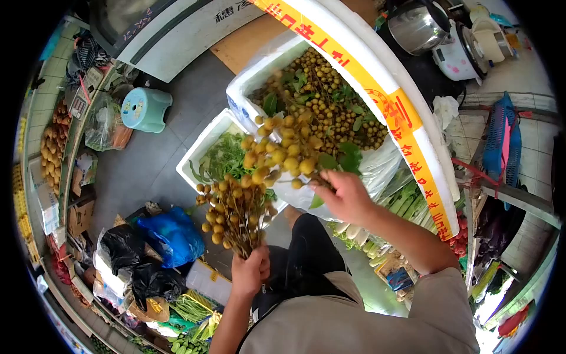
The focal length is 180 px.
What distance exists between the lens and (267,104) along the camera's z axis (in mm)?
638

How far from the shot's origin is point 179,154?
1150mm

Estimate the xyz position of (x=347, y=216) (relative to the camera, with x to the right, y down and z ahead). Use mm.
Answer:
(102, 68, 306)

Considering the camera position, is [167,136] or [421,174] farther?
[167,136]

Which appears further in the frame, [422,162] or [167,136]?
[167,136]

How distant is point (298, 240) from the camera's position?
0.699 meters

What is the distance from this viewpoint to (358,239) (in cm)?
102.1

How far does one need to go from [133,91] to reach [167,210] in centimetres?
95.5

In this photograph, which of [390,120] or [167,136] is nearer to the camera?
[390,120]

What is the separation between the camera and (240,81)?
48.9 centimetres

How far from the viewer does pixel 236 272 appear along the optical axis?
32.5 cm

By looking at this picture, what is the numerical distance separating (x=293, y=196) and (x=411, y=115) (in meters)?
0.464

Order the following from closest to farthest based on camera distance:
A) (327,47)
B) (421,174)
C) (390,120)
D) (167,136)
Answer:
1. (327,47)
2. (390,120)
3. (421,174)
4. (167,136)

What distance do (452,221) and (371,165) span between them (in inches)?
14.20

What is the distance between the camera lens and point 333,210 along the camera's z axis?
0.317 metres

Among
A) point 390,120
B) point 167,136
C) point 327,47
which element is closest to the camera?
point 327,47

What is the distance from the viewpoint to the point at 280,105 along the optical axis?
0.657 metres

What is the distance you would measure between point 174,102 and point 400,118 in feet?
4.572

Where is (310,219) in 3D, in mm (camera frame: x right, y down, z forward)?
(90, 175, 745)

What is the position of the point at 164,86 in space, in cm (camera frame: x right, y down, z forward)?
(-92.7, -67.2, 97.5)

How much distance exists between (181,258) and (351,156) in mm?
1140

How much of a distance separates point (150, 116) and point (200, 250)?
1.041 metres

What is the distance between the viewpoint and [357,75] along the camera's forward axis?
17.5 cm
